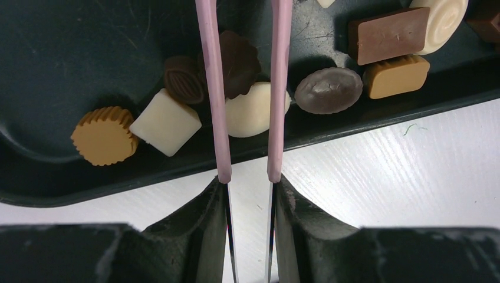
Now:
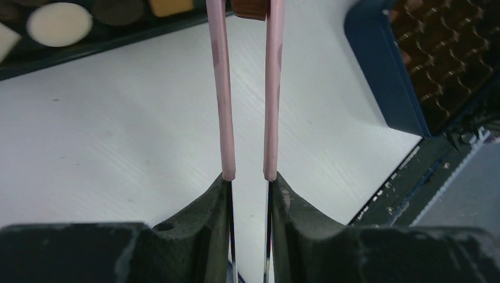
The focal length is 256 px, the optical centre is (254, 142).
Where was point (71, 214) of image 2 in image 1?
hidden
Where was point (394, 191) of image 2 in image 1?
out of view
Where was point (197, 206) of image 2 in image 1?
on the gripper
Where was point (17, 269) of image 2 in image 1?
on the gripper
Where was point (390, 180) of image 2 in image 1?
out of view
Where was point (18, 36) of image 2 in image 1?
[200, 125]
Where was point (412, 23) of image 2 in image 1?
out of view
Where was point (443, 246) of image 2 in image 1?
on the gripper
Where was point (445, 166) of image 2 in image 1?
out of view
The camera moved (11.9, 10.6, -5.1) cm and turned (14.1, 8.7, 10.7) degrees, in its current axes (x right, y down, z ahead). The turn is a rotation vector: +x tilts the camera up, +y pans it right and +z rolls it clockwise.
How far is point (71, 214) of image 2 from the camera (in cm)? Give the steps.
Same point in image 1: hidden, so can't triangulate
Depth by eye ≈ 23.5 cm
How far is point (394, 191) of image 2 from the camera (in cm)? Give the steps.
Same point in image 1: out of view, so can't triangulate
Depth by eye ≈ 40.2 cm
